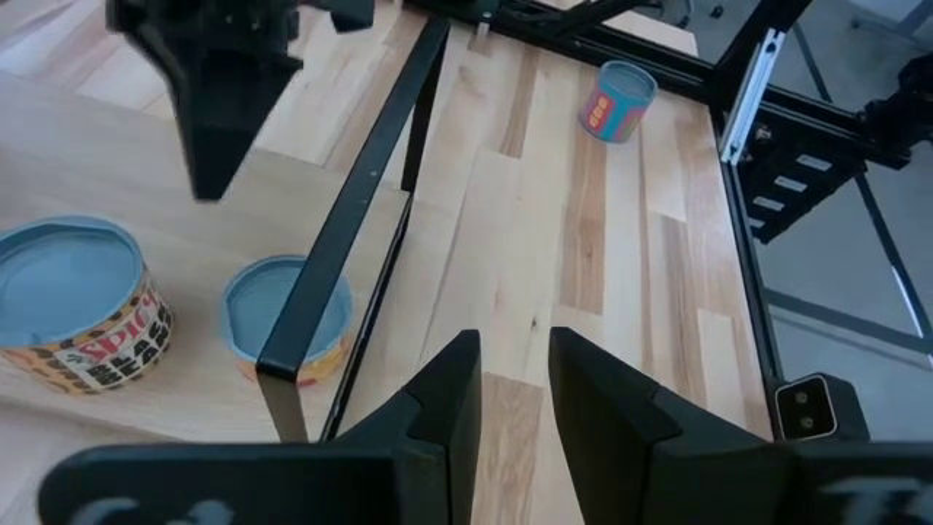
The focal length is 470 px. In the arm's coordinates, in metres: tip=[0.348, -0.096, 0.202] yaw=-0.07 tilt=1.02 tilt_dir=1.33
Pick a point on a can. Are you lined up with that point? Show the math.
Can: at (85, 314)
Spot straight below the gripper: (394, 510)
Error right in the image ≈ -0.149 m
Error up in the image ≈ 0.052 m
Image right, in the arm's axes = (cos(yaw), sin(yaw)) = (cos(-0.07), sin(-0.07)) = (0.998, -0.070)
Image up, in the arm's axes = (-sin(yaw), cos(yaw)) = (0.070, 0.998)
Move = error right × image right + error up × image up = -0.149 × (0.998, -0.070) + 0.052 × (0.070, 0.998) = (-0.145, 0.062) m
Target = tip + move = (0.348, -0.096) + (-0.145, 0.062) = (0.203, -0.034) m
Distance to move = √((-0.145)² + 0.062²) = 0.158 m
Lined up (within 0.02 m)? 0.158 ≥ 0.02, so no
